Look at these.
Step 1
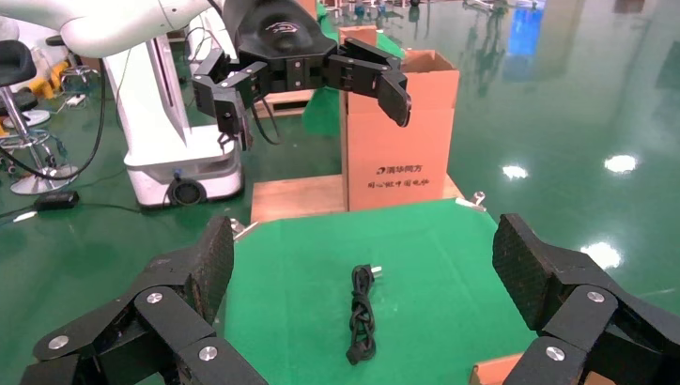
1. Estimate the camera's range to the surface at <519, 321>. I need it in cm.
69.0 cm.
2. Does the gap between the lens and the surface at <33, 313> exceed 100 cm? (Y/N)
Y.
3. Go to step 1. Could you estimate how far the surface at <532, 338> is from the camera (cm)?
66.1 cm.
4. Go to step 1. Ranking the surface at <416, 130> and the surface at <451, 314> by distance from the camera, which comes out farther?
The surface at <416, 130>.
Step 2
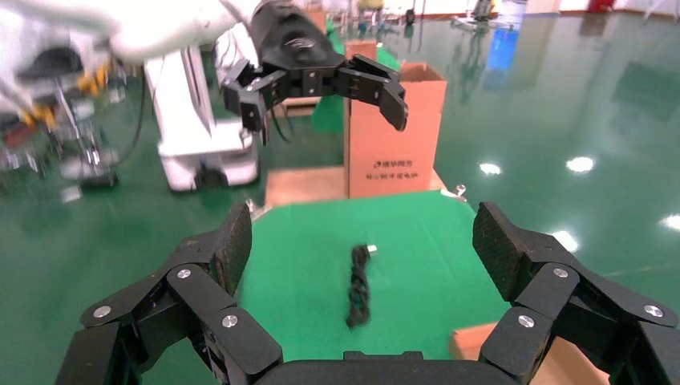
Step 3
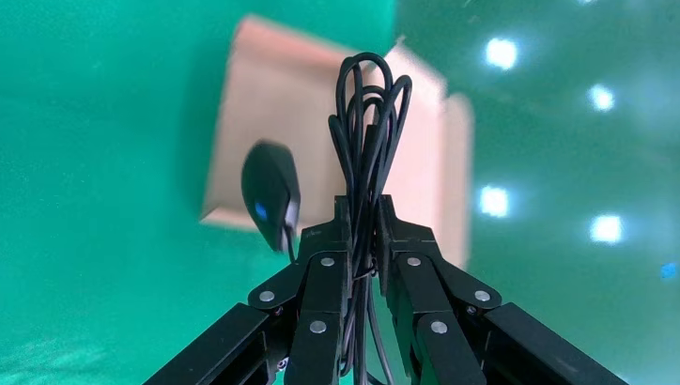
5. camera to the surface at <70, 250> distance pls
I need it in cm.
40.2 cm.
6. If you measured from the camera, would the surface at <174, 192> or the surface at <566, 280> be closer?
The surface at <174, 192>.
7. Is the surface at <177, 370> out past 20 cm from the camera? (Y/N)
N.
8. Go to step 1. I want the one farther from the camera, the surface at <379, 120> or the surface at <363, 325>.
The surface at <379, 120>.
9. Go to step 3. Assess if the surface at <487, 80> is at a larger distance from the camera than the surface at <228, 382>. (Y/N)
Y.
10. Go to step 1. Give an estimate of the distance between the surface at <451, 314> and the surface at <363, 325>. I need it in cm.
15.7 cm.
